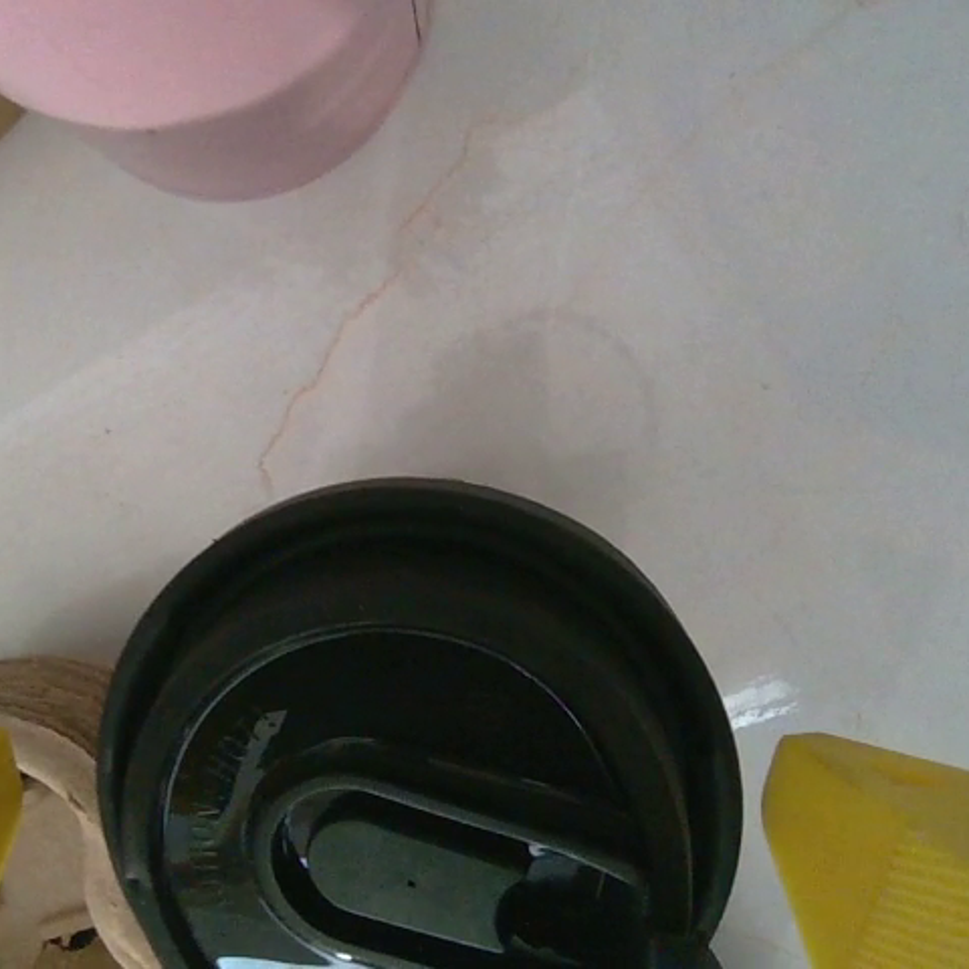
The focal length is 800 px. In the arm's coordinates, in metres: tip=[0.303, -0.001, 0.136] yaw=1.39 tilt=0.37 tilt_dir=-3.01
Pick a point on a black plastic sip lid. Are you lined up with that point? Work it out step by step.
Black plastic sip lid: at (404, 689)
Going straight down, the gripper lands at: (391, 768)
Error right in the image ≈ 0.001 m
Error up in the image ≈ 0.009 m
Image right, in the arm's axes = (cos(yaw), sin(yaw)) = (cos(1.39), sin(1.39)) = (0.180, 0.984)
Image up, in the arm's axes = (-sin(yaw), cos(yaw)) = (-0.984, 0.180)
Move = error right · image right + error up · image up = 0.001 · (0.180, 0.984) + 0.009 · (-0.984, 0.180) = (-0.009, 0.003) m
Target = tip + move = (0.303, -0.001) + (-0.009, 0.003) = (0.294, 0.002) m
Length of the move = √((-0.009)² + 0.003²) = 0.009 m
Lined up (within 0.02 m)? 0.009 < 0.02, so yes
